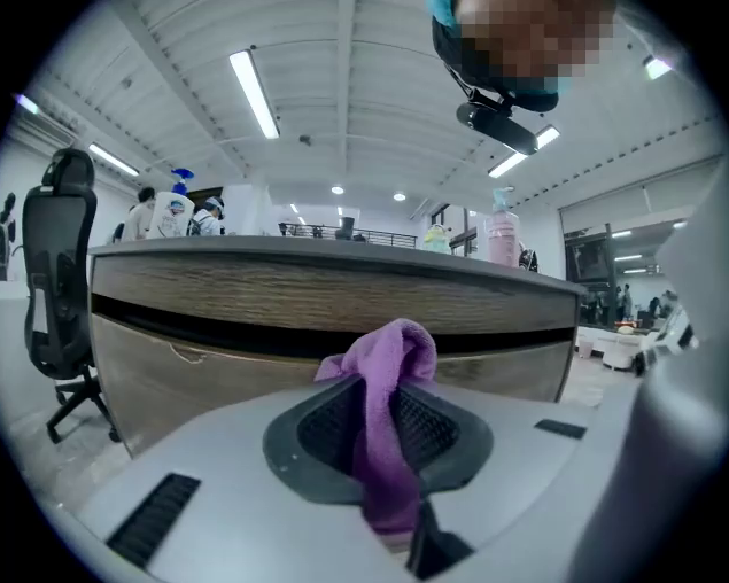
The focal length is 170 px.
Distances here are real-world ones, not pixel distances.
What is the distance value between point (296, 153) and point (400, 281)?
325.8 centimetres

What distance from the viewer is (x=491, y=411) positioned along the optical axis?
0.048 metres

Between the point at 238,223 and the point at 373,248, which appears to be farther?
the point at 238,223

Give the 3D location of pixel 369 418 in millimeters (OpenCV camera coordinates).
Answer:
(2, 74, 88)

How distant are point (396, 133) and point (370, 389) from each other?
282.6cm

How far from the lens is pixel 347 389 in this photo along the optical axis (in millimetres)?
82

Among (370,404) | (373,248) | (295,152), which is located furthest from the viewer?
(295,152)

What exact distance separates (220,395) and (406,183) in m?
3.504

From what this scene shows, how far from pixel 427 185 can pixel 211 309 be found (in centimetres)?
363.5

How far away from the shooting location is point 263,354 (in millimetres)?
125

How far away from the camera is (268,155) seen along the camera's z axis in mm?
2234

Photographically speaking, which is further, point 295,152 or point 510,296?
point 295,152

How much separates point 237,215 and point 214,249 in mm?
3653

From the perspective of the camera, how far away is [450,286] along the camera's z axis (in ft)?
0.453

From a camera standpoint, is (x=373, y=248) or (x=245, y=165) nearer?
(x=373, y=248)

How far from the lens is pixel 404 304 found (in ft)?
0.436

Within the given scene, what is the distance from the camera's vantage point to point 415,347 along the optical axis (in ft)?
0.342

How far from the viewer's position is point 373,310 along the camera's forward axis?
0.426ft

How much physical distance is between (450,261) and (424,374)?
0.089 m

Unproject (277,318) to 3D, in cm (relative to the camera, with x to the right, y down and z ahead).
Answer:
(-6.5, 2.0, 12.1)

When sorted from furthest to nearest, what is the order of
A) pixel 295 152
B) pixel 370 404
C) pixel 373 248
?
pixel 295 152
pixel 373 248
pixel 370 404

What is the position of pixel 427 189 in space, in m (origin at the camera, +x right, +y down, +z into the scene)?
(1.171, -1.899, 2.859)

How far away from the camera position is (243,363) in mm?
120
